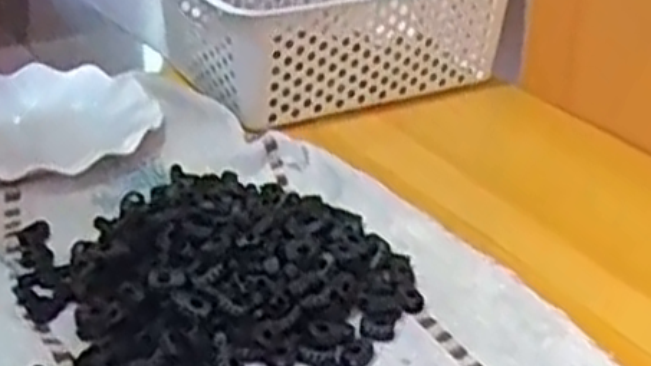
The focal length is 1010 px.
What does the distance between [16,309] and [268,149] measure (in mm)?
235

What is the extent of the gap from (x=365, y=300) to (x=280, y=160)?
186mm

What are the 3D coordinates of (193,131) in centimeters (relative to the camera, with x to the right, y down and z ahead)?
(-10.3, -4.1, 79.4)

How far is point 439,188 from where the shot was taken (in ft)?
2.667

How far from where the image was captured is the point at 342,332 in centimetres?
60.1

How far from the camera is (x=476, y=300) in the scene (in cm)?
64.6

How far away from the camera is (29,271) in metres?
0.665

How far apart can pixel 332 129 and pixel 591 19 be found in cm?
24.1

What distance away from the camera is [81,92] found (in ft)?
2.862

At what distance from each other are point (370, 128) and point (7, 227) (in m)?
0.319

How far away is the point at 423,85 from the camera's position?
36.28 inches

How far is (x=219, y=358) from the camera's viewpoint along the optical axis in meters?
0.578

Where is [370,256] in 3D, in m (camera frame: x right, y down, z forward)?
(0.029, 0.048, 0.664)

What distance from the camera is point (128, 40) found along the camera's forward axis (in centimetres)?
226.5

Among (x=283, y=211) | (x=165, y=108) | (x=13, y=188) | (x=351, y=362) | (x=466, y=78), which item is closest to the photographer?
(x=351, y=362)

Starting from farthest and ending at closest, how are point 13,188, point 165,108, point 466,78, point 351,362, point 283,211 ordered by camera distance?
1. point 466,78
2. point 165,108
3. point 13,188
4. point 283,211
5. point 351,362

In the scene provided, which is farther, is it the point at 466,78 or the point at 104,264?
the point at 466,78

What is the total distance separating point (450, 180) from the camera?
82.4 centimetres

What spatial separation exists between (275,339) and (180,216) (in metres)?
0.110

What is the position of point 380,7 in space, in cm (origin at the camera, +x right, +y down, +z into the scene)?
(4.7, -15.0, 85.7)

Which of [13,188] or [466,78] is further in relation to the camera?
[466,78]

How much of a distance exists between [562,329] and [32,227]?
36.2cm

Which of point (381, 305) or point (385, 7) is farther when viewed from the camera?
point (385, 7)
